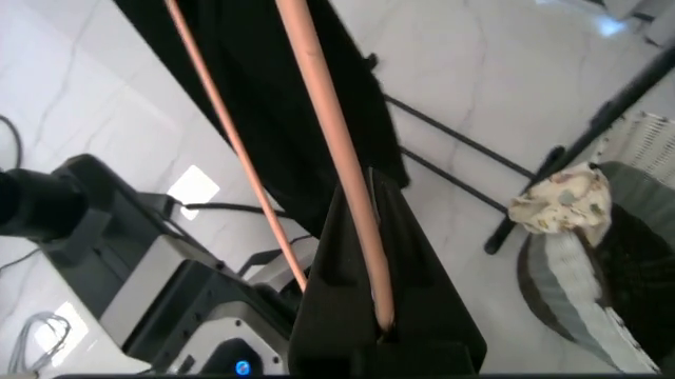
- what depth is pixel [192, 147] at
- 4.4 feet from the camera.
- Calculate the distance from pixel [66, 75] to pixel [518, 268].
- roughly 6.8 feet
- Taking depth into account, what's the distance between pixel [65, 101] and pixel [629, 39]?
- My estimate is 7.5 feet.
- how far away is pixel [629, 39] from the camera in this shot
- Somewhere near 3.7 feet.
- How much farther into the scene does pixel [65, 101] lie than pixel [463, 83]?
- Roughly 1.1 feet.
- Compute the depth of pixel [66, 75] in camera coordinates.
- Depth: 5.3 feet.
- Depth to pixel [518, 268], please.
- The camera is 3.2 feet from pixel [518, 268].
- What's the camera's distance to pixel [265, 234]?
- Around 3.9 feet.
